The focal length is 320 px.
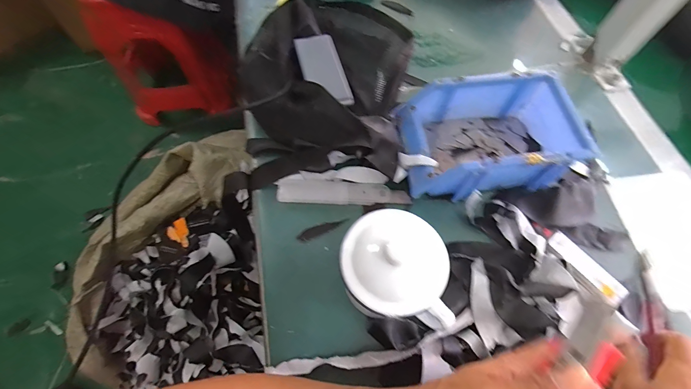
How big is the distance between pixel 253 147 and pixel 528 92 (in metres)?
0.34

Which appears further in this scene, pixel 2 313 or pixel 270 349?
pixel 2 313

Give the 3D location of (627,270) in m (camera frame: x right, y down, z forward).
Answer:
(0.296, 0.079, 0.333)

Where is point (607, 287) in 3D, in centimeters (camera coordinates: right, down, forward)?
(26.2, 9.3, 31.6)

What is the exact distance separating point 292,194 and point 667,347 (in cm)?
36.3

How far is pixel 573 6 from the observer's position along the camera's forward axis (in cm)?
65.9

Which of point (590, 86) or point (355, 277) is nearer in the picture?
point (355, 277)

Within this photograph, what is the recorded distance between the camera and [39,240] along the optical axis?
3.753ft

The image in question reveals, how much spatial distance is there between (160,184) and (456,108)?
2.376 feet

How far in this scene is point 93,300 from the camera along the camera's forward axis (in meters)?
0.72

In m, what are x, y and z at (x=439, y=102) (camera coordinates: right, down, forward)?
(0.112, -0.109, 0.375)

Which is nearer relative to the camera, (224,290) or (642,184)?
(642,184)

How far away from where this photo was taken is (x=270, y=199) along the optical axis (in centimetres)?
36.6

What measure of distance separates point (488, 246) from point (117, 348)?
873 millimetres

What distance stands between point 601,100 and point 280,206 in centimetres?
47.1

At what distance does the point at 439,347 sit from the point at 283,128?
0.28 metres

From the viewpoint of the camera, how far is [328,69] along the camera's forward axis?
1.286 ft

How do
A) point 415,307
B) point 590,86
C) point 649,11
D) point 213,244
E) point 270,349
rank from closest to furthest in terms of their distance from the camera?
1. point 415,307
2. point 270,349
3. point 649,11
4. point 590,86
5. point 213,244

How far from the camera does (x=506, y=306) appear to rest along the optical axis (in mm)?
290

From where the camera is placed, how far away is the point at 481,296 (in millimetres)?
296

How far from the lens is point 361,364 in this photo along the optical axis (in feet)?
0.93

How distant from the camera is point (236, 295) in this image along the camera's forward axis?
683 millimetres

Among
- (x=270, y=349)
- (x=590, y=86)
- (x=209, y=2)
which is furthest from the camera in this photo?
(x=209, y=2)
